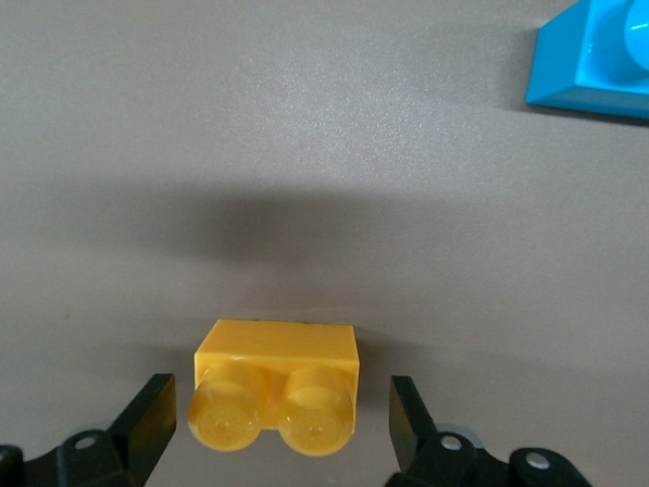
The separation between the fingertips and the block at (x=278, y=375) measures 0.01m.
